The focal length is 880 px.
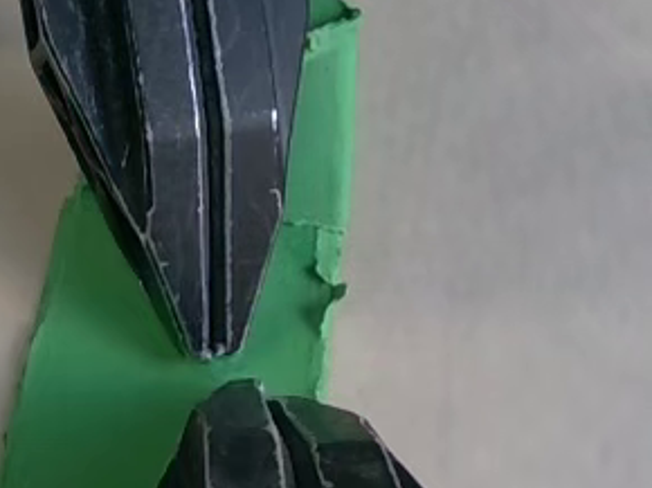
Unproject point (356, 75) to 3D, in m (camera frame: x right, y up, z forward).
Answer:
(0.004, 0.026, 0.141)

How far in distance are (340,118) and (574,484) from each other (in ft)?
0.201

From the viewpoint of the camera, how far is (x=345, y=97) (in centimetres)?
13.8

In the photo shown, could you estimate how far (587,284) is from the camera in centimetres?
12.6

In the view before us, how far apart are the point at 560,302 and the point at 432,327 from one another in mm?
18

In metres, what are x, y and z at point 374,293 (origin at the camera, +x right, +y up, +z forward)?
(0.006, -0.007, 0.121)

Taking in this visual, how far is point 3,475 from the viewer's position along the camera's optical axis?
100 millimetres

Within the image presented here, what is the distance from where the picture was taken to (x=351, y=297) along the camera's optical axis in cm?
12.0

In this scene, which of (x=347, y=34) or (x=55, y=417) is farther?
(x=347, y=34)

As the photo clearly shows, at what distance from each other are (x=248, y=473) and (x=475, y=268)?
0.201 ft

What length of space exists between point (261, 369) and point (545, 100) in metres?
0.065

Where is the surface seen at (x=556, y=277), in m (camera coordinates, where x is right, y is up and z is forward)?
(0.031, -0.005, 0.126)

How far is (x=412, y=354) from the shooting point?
0.117 metres

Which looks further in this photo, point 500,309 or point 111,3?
point 500,309

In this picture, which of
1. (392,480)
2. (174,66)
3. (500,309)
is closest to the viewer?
(392,480)

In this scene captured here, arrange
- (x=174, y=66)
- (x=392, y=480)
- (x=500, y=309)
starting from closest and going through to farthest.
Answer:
(x=392, y=480)
(x=174, y=66)
(x=500, y=309)

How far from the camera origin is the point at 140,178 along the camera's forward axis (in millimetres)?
95

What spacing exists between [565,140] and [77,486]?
0.288 feet

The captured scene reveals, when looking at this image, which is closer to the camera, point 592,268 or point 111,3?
point 111,3

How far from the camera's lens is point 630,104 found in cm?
14.5

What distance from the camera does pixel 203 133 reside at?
0.098 m

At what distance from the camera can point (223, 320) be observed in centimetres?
10.0

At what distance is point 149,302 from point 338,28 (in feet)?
0.190
